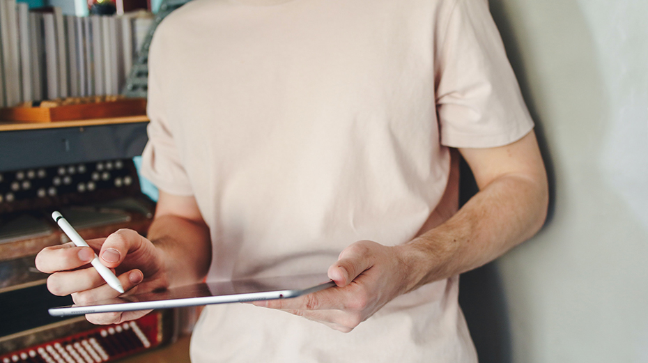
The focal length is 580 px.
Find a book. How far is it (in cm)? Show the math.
Position in the image: (61, 51)
Edge pixels: (58, 7), (64, 96)
Size in the image = √((64 - 58)² + (96 - 7)²) = 89 px
True size ≈ 16.9 cm
Depth = focal length × true size / size in the image = 580 × 16.9 / 89 = 110.1 cm
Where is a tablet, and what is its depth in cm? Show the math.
Position in the image: (205, 294)
Edge pixels: (49, 311), (331, 281)
Size in the image = √((331 - 49)² + (311 - 281)²) = 284 px
True size ≈ 23.3 cm
Depth = focal length × true size / size in the image = 580 × 23.3 / 284 = 47.6 cm
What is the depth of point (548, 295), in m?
0.673
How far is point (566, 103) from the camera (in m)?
0.628
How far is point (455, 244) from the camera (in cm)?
61.7
